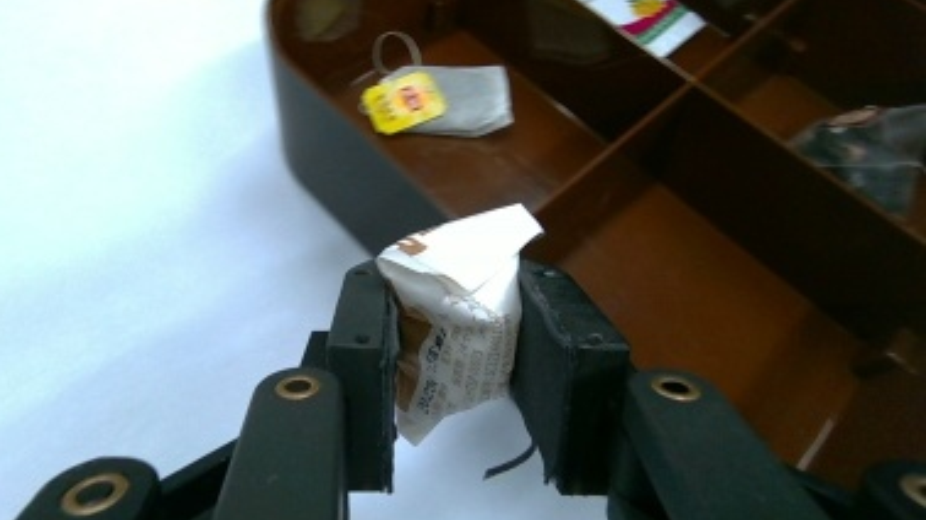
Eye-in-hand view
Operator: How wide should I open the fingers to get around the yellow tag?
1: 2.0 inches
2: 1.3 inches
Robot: 2
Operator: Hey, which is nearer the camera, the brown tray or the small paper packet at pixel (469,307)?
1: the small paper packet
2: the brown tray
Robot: 1
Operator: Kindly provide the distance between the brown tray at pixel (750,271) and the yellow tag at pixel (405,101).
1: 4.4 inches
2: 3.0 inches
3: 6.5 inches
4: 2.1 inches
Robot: 3
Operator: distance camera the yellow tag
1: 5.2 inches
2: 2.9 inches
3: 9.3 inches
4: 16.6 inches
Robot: 3
